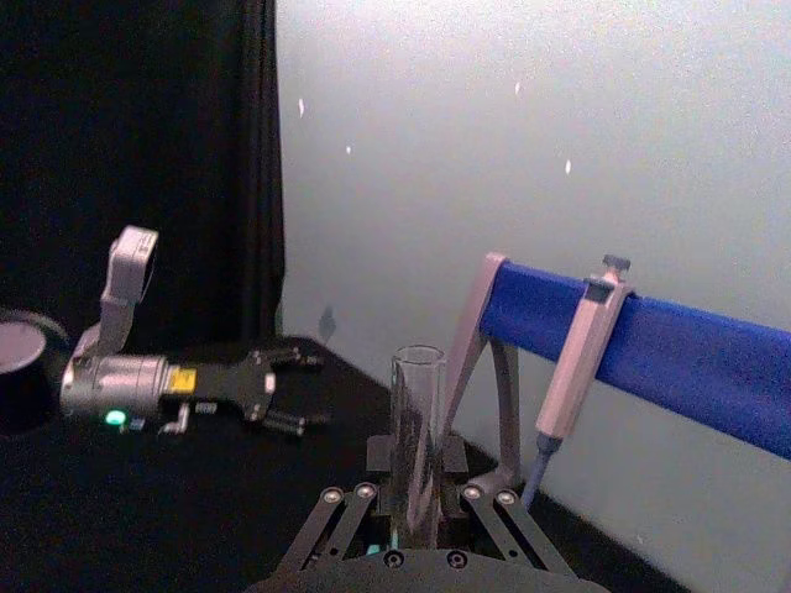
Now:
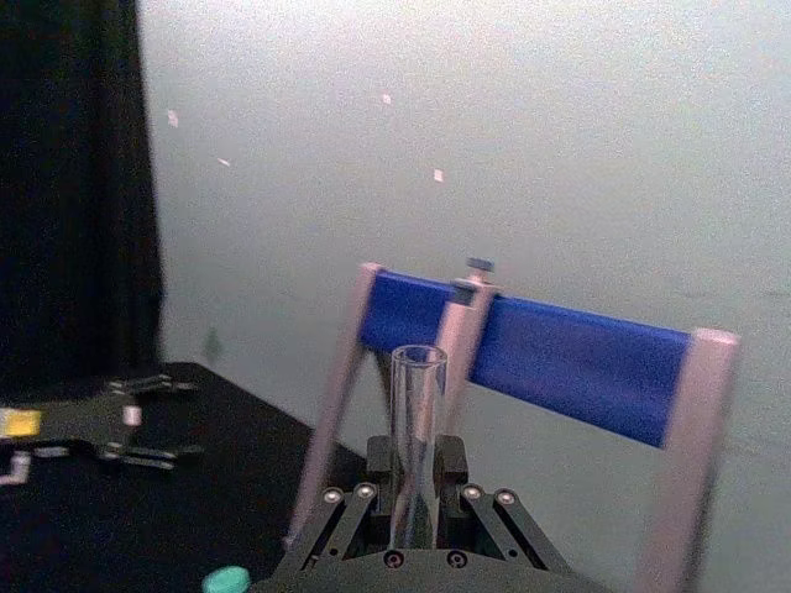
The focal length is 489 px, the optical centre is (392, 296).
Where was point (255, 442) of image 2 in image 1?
[366, 417]
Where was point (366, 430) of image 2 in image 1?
[474, 417]
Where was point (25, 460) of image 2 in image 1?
[185, 412]
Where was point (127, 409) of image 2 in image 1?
[267, 376]
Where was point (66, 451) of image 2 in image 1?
[215, 408]
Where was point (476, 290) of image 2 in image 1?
[608, 288]
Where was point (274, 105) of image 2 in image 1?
[400, 94]
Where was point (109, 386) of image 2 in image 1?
[252, 354]
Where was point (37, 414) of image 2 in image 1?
[195, 373]
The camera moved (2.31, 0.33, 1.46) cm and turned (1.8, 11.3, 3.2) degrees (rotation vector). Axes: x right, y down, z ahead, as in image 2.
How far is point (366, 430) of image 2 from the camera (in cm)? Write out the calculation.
Same point in image 1: (474, 417)
Lens distortion: small
With the camera's turn undone = (474, 417) rotated by (-1.8, -11.3, -3.2) degrees = (384, 429)
Disparity in x = 384 - 366 = 18 px
Pixels from centre = 384 - 392 = -8 px
Depth = (focal length · move right - pixels from centre · move ahead) / disparity = (489 · 2.31 - (-8) · 1.46) / 18 = (1129.59 - (-11.68)) / 18 = 1141.27 / 18 = 63.4 cm
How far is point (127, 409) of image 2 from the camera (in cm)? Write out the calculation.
Same point in image 1: (267, 376)
Lens distortion: small
With the camera's turn undone = (267, 376) rotated by (-1.8, -11.3, -3.2) degrees = (162, 409)
Disparity in x = 162 - 127 = 35 px
Pixels from centre = 162 - 392 = -230 px
Depth = (focal length · move right - pixels from centre · move ahead) / disparity = (489 · 2.31 - (-230) · 1.46) / 35 = (1129.59 - (-335.8)) / 35 = 1465.39 / 35 = 41.9 cm
